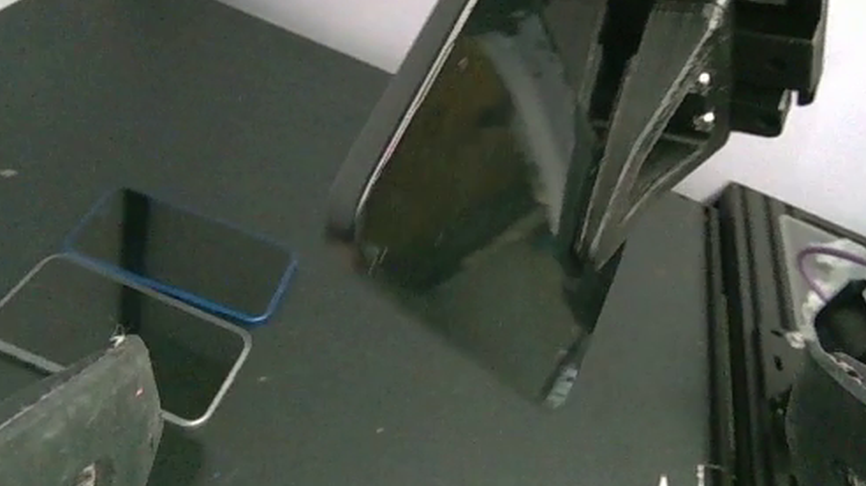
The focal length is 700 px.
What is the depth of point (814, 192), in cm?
79.0
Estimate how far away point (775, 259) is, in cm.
71.5
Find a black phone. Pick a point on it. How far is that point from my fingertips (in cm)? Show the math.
Where the fingertips would meet: pixel (475, 388), depth ≈ 9.6 cm
Black phone: pixel (71, 307), depth ≈ 43.9 cm
Ahead = object depth - fingertip depth = 43.9 - 9.6 = 34.3 cm
Right of the fingertips ≈ -25.6 cm
Down from the fingertips ≈ 6.8 cm
Distance = √(ahead² + right² + down²) = √(34.3² + (-25.6)² + 6.8²) = 43.3 cm
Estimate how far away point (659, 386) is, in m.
0.550
